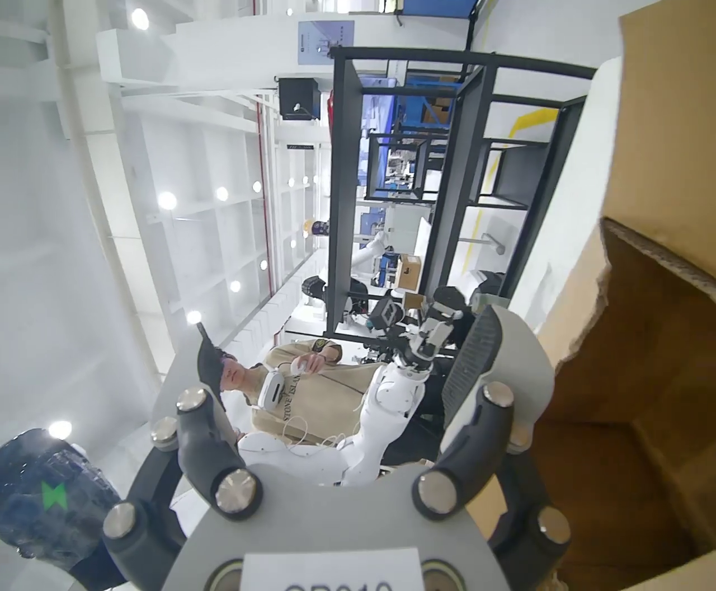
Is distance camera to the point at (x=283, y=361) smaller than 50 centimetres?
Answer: no
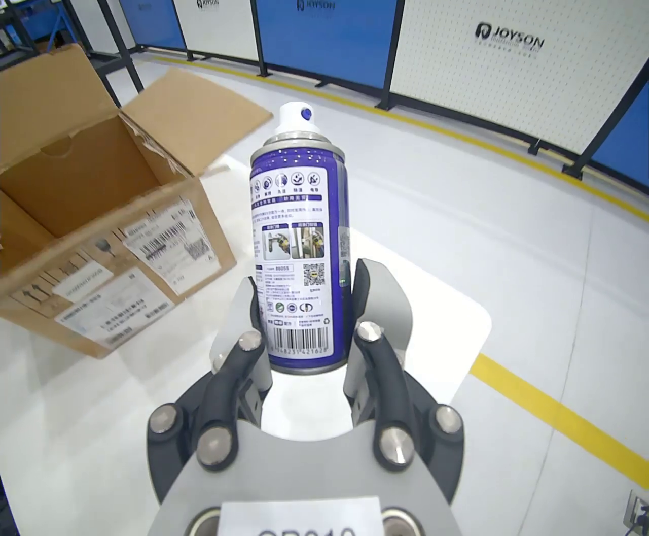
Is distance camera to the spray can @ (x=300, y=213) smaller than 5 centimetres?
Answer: no
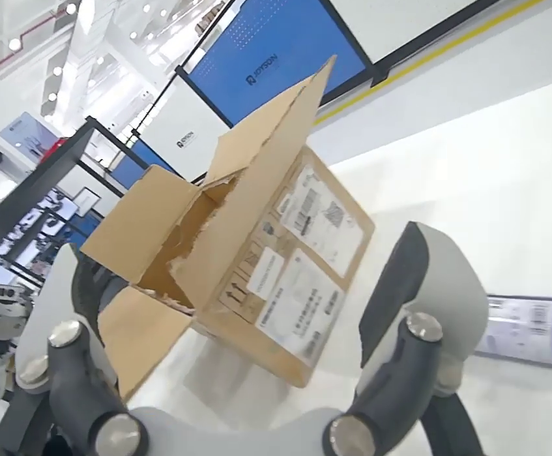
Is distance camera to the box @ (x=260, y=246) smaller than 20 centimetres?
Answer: no
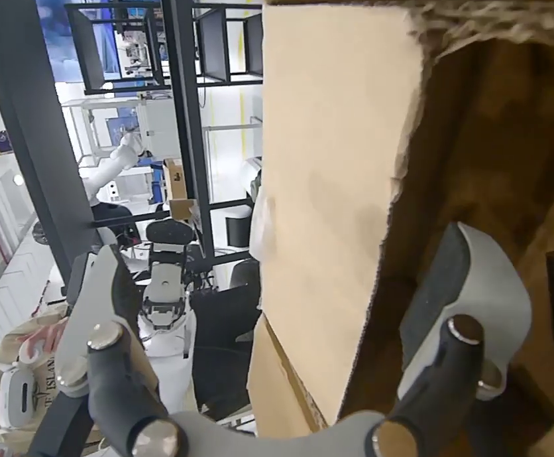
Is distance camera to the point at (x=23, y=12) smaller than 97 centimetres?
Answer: yes
